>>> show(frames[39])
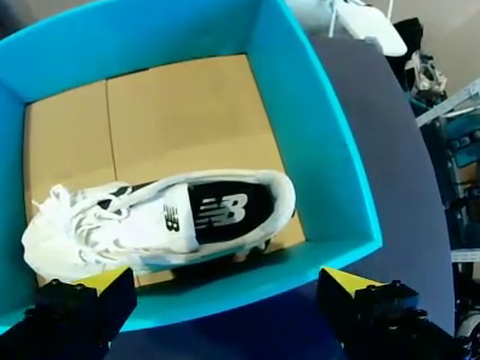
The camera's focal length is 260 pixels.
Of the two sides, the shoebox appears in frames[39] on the left.
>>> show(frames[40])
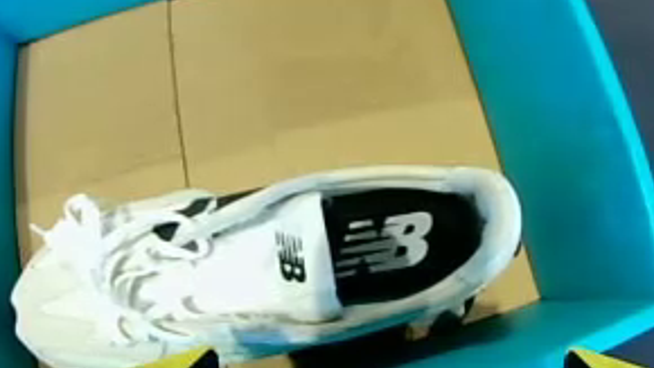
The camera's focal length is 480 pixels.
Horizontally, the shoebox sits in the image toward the right.
